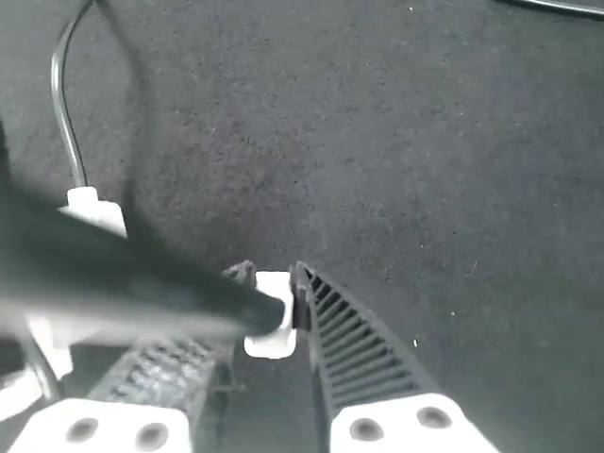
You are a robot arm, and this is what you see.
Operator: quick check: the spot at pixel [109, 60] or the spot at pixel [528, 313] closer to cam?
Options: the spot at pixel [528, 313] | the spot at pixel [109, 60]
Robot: the spot at pixel [528, 313]
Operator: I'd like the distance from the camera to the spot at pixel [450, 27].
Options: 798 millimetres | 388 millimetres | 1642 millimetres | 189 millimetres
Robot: 189 millimetres
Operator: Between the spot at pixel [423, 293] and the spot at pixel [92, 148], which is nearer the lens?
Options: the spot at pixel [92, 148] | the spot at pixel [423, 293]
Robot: the spot at pixel [423, 293]
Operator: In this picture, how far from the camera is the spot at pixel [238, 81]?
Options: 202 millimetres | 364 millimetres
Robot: 202 millimetres
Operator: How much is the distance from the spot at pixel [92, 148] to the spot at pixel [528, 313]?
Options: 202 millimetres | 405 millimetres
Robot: 202 millimetres
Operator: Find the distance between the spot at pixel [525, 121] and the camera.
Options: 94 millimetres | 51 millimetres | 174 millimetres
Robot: 174 millimetres
